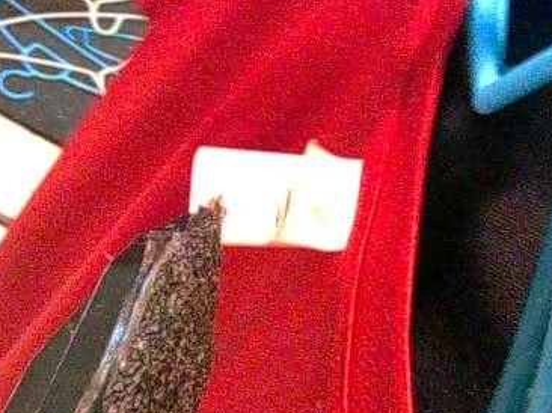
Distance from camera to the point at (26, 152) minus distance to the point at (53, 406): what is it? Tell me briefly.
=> 84.4 cm behind.
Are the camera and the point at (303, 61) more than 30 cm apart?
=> No.
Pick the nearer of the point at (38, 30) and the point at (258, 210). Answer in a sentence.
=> The point at (258, 210) is the nearer one.
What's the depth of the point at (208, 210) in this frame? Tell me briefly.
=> 11.0 cm from the camera.
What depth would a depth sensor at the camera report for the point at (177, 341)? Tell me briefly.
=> Close to 8.7 cm.
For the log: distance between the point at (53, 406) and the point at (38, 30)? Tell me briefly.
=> Close to 105.8 cm.
